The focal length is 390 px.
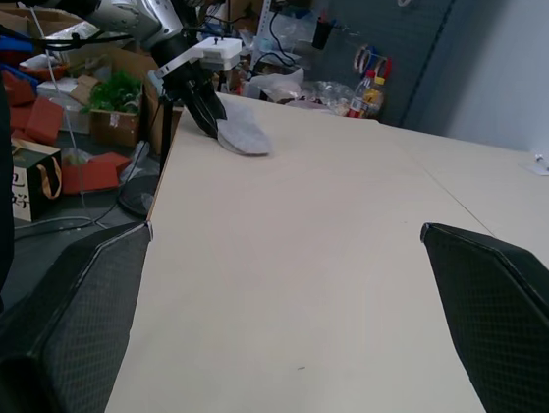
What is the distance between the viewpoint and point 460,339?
0.084 metres

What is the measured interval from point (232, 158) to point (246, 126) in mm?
107

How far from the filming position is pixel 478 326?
77mm

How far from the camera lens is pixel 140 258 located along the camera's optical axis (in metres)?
0.095

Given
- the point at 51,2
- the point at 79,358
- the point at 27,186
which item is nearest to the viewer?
the point at 79,358

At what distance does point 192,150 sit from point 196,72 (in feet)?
0.326

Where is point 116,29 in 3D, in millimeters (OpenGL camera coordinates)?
(-180, 202, -430)

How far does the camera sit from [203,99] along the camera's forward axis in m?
0.495

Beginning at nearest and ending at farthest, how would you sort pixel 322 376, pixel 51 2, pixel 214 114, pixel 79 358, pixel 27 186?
pixel 79 358, pixel 322 376, pixel 51 2, pixel 214 114, pixel 27 186

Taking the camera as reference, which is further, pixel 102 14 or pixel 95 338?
pixel 102 14

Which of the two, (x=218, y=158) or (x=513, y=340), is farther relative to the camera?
(x=218, y=158)

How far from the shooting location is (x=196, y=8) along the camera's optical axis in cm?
49.2

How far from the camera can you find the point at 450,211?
49.0 cm

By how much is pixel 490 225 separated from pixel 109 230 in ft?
1.629

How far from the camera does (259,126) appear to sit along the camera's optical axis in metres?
0.598

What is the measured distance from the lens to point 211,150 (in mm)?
488

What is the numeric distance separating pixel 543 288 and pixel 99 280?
78 millimetres

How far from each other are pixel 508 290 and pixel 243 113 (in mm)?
560

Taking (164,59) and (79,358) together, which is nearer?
(79,358)

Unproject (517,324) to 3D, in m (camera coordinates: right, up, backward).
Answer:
(0.042, -0.020, -0.066)

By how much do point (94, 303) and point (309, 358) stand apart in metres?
0.187

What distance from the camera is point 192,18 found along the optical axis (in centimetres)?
47.3

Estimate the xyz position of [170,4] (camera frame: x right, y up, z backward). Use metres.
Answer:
(-0.123, 0.238, -0.448)
